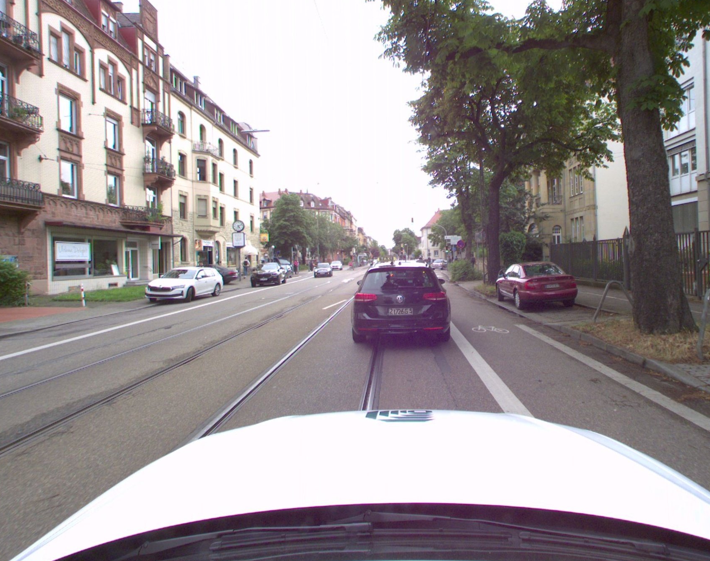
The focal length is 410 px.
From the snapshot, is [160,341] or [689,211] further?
[689,211]

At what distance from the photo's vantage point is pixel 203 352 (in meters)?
7.22

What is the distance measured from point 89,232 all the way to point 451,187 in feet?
71.3

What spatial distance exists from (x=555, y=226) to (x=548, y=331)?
2839 cm

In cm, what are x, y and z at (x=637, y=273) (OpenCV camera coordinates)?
(487, -12, 656)

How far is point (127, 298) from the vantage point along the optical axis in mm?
18622

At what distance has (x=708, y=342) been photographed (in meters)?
5.52

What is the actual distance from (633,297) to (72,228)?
26.3 metres

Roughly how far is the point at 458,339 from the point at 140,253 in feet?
92.6

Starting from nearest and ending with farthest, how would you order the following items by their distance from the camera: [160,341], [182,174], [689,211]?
1. [160,341]
2. [689,211]
3. [182,174]

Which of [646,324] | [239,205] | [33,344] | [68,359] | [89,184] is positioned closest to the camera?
[646,324]

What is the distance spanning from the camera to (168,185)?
31546 mm

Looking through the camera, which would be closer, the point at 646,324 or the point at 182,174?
the point at 646,324

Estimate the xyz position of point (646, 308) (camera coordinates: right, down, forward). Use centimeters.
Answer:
(492, 47, 643)

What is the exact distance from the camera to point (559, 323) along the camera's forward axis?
8.63 meters

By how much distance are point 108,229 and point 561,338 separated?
26.0m

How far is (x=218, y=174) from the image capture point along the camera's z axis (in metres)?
39.1

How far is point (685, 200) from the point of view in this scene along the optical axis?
18.5 metres

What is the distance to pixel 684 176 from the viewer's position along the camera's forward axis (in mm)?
18708

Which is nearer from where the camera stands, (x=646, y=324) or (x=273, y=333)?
(x=646, y=324)

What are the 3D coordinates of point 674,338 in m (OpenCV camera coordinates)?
(4.90, 0.88, 5.84)

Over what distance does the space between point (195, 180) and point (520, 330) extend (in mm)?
34182

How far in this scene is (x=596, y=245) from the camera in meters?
16.6
